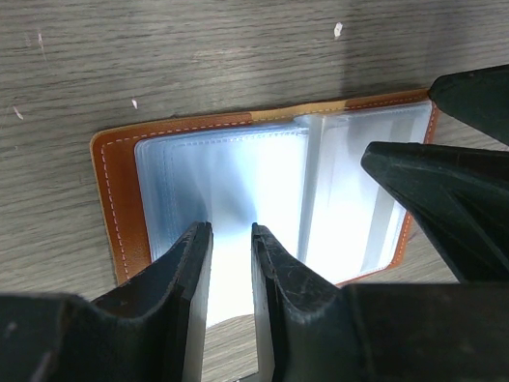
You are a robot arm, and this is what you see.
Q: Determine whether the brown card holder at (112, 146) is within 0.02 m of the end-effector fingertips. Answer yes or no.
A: No
